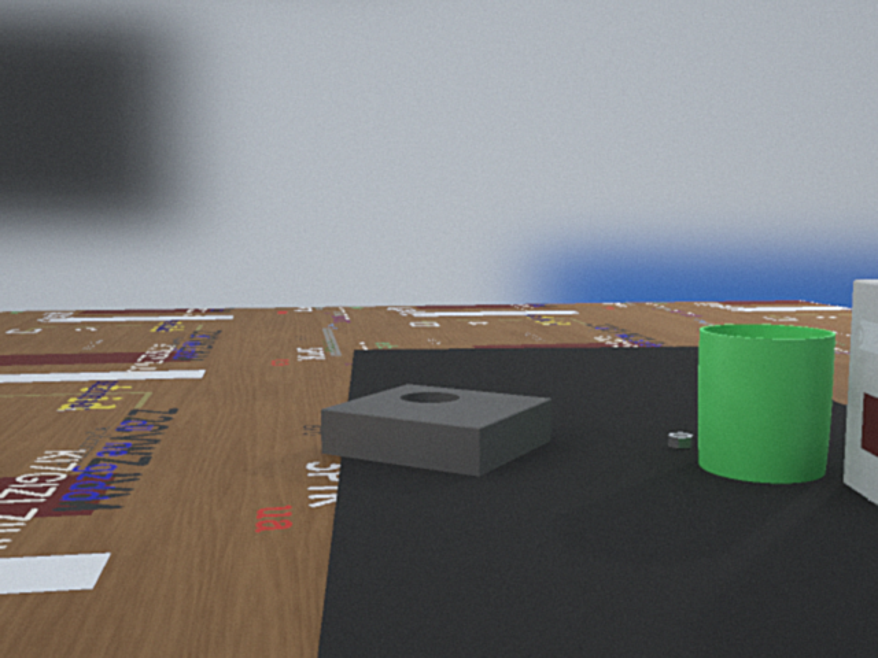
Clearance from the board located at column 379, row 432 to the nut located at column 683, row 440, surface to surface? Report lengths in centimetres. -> about 5.2 cm
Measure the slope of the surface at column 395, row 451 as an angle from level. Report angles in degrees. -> about 90°
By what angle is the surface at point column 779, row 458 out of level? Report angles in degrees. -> about 87°
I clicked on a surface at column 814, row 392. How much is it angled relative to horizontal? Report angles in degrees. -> about 89°
